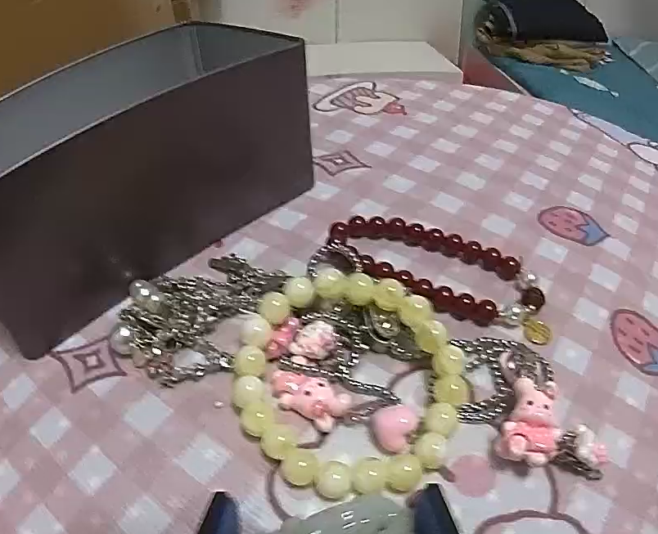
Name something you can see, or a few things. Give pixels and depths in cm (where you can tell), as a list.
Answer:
- dark open box (118, 183): 15.5 cm
- silver chain (495, 372)
- dark red bead bracelet (429, 267)
- pink rabbit charm (526, 426): 12.1 cm
- small gold tag (534, 330): 16.0 cm
- yellow bead bracelet (348, 380)

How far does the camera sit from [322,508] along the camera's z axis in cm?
11.8

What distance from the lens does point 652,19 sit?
4.468 ft

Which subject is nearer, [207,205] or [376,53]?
[207,205]

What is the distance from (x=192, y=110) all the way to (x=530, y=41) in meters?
1.31

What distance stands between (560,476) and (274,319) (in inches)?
3.74

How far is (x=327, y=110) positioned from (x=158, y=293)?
16.5 cm

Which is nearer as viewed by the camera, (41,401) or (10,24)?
(41,401)

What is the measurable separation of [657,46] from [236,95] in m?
1.79

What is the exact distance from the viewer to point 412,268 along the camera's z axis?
184 millimetres

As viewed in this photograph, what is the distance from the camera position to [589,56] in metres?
1.21

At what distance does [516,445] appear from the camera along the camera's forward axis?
0.384ft

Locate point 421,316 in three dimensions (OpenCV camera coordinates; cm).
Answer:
(2.7, 1.4, 14.7)

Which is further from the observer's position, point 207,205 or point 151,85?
point 151,85

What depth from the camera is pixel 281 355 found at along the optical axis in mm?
151

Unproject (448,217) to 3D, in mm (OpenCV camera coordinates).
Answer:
(49, -22, 207)

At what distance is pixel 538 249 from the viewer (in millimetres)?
193

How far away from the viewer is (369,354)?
0.15 metres
